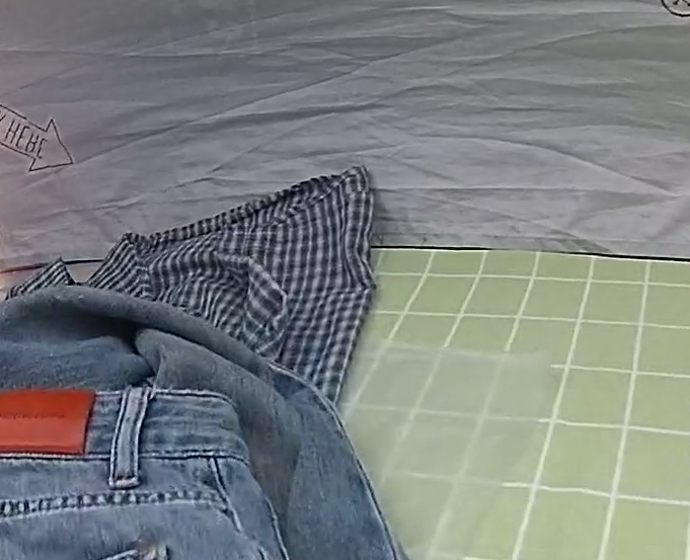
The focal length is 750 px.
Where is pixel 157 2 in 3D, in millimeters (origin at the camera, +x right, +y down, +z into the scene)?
(-142, -215, 536)

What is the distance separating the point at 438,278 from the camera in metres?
0.580

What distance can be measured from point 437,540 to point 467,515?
2.2 centimetres

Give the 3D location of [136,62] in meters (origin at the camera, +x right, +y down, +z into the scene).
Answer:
(-0.166, -0.179, 0.575)

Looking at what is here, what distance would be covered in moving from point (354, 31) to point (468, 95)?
8.9 cm

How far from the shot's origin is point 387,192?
558 mm

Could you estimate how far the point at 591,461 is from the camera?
0.400m

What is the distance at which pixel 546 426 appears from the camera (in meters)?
0.432

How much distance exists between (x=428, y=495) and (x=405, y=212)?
0.748 feet

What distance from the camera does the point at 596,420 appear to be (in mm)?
427

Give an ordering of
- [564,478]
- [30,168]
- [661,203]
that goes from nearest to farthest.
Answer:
[564,478]
[661,203]
[30,168]

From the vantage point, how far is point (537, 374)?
1.556 feet

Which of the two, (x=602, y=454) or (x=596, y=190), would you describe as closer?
(x=602, y=454)

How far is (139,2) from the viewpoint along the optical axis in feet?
1.774

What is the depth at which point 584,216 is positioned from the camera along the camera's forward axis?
495 mm

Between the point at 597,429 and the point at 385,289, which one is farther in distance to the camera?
the point at 385,289

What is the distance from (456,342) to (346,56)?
216 mm

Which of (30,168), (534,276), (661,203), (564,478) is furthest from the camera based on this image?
(30,168)

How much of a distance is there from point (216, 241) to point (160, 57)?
16.0 centimetres

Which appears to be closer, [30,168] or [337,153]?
[337,153]

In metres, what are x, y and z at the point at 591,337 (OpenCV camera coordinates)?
(0.164, 0.036, 0.489)

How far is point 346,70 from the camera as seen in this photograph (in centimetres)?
52.2

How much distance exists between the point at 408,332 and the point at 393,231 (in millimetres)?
80
